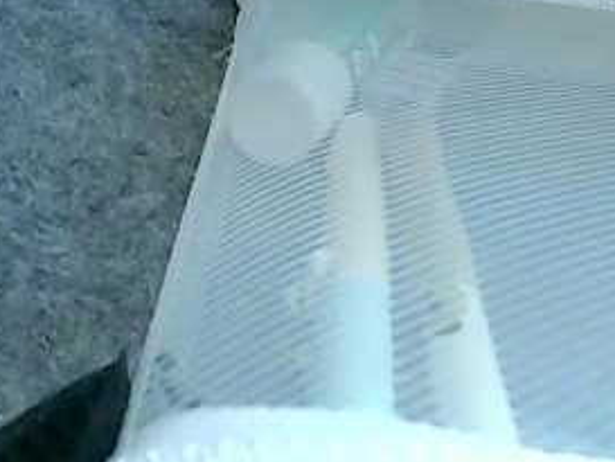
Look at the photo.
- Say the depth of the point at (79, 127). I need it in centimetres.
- 26.6 cm
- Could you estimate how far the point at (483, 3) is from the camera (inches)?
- 11.6 in
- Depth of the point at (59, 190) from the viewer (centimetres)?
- 26.5 cm
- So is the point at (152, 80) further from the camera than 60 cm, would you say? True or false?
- false
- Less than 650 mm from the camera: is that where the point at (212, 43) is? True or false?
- true
